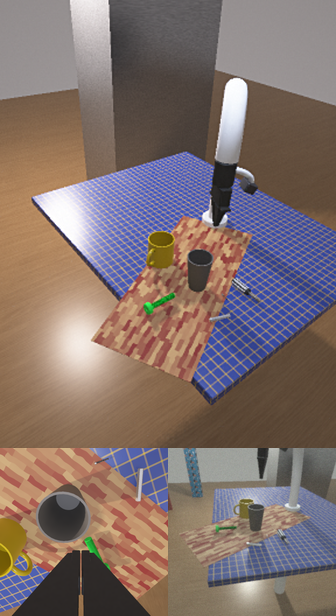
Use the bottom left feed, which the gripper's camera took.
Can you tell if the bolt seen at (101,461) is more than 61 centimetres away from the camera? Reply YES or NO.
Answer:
NO
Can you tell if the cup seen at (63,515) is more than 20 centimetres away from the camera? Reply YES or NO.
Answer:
YES
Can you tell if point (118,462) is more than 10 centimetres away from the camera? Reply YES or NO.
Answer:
YES
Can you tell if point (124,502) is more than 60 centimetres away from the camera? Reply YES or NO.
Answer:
NO
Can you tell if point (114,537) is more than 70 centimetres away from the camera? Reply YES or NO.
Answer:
NO
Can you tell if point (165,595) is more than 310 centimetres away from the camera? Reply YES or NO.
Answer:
NO
